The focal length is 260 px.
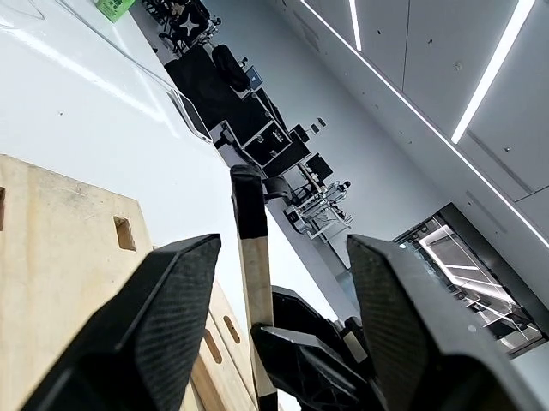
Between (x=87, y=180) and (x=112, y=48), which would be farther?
(x=112, y=48)

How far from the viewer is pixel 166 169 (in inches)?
16.29

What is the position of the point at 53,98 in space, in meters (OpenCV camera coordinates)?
(-0.259, -0.144, 0.296)

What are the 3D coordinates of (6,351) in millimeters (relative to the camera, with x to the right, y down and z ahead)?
(-127, 59, 117)

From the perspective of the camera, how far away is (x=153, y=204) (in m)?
0.327

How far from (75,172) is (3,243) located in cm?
13.3

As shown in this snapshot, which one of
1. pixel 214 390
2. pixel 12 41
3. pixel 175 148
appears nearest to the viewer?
pixel 214 390

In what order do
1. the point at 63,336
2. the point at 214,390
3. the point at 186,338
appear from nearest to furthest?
the point at 186,338, the point at 63,336, the point at 214,390

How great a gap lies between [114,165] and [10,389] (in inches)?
10.17

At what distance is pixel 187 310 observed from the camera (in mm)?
72

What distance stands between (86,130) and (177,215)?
142 millimetres

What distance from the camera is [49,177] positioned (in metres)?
0.196

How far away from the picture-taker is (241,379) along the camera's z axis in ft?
0.781

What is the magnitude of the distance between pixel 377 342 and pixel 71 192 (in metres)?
0.240

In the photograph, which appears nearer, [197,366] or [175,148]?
[197,366]

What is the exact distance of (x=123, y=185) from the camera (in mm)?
304

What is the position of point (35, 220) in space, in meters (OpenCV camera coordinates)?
(-0.158, -0.002, 0.168)

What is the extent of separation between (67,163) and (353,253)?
11.48 inches

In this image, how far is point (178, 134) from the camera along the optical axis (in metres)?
0.565

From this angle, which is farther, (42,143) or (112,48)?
(112,48)

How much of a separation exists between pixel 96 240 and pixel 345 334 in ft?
0.630

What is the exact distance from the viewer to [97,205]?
21.7 cm

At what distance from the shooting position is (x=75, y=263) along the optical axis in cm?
17.3
